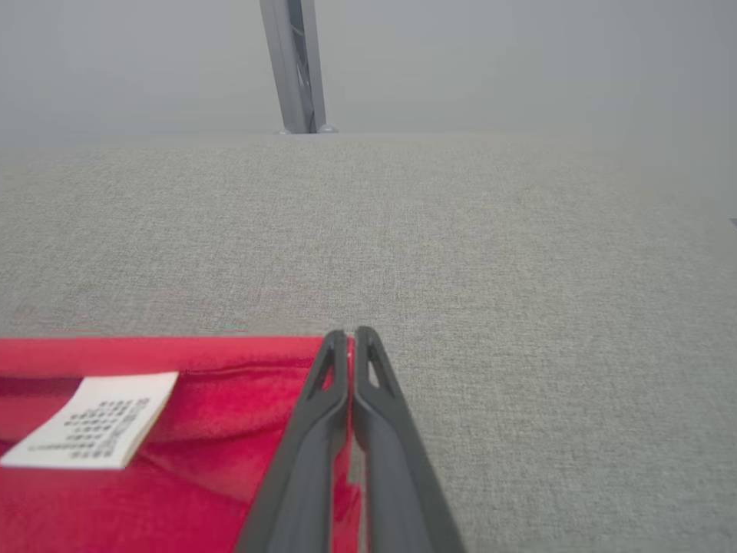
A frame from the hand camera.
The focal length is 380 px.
60 cm: is point (420, 140) farther than that from the camera? (yes/no) No
Depth of point (363, 120) from the viewer in centimeters? 61.8 cm
dist point (14, 135) to point (363, 120) in centimeters? 61.7 cm
Which is more close to camera, point (177, 148) or point (14, 135)? Point (177, 148)
camera distance: point (368, 97) less than point (439, 273)? (yes/no) No
